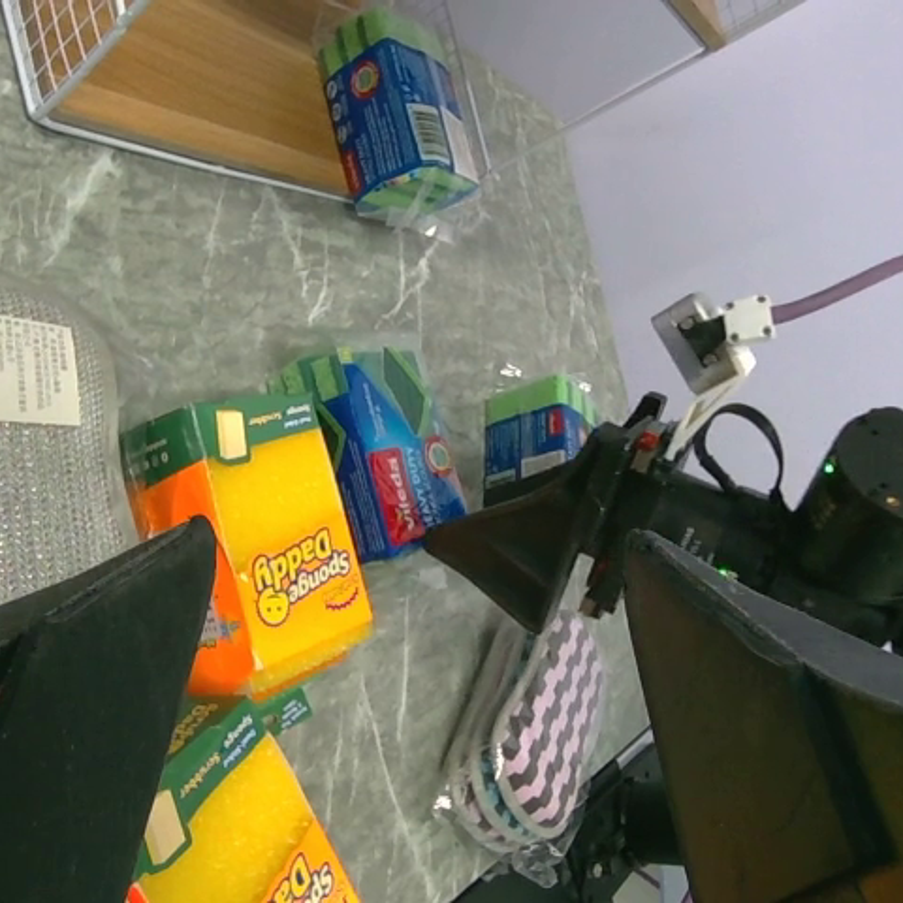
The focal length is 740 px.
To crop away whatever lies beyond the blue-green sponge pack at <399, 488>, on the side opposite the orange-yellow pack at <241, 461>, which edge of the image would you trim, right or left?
Right
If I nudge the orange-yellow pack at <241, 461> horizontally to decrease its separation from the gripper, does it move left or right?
Right
